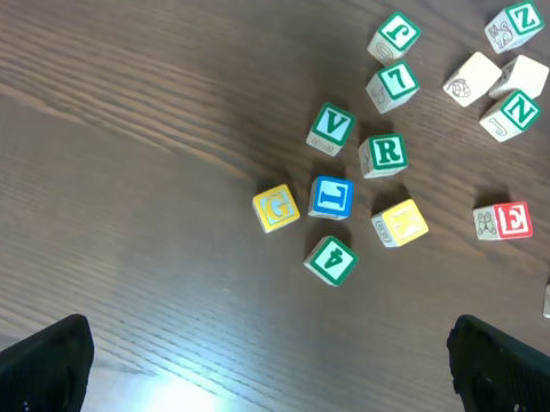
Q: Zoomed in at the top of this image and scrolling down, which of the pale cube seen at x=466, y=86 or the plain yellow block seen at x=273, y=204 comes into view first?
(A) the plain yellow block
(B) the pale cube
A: B
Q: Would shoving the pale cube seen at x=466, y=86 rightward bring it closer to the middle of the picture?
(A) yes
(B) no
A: B
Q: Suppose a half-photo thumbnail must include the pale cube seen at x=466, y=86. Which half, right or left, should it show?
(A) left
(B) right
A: B
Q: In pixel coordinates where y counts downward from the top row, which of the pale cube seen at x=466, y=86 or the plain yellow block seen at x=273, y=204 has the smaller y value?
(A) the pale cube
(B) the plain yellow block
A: A
